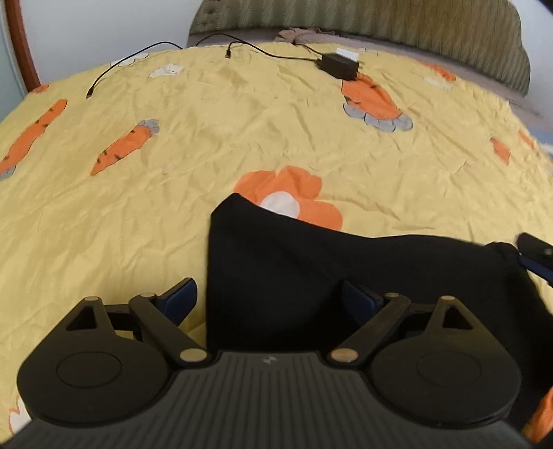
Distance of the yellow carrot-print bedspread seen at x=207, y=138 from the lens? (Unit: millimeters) It's about 262 millimeters away.
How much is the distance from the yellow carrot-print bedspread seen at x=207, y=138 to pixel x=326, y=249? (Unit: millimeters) The distance is about 180 millimeters.
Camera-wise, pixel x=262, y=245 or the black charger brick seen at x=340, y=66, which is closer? Pixel x=262, y=245 is closer to the camera.
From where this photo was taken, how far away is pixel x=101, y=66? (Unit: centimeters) Roughly 47.3 centimeters from the viewpoint.
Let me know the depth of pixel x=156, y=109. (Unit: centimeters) Roughly 30.6 centimeters.
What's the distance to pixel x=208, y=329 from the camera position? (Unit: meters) Depth: 0.139 meters.
